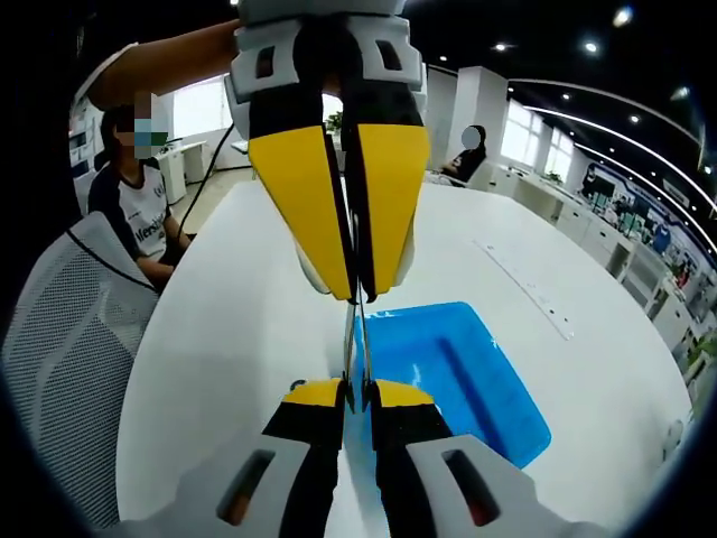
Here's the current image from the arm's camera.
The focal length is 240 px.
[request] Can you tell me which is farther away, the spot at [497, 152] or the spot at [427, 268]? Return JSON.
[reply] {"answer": "spot at [497, 152]"}
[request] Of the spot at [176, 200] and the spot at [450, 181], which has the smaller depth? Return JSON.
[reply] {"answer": "spot at [450, 181]"}
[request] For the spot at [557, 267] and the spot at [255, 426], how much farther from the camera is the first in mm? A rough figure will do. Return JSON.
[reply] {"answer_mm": 280}
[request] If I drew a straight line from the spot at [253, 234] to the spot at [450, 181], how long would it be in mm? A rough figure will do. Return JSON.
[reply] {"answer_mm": 2109}
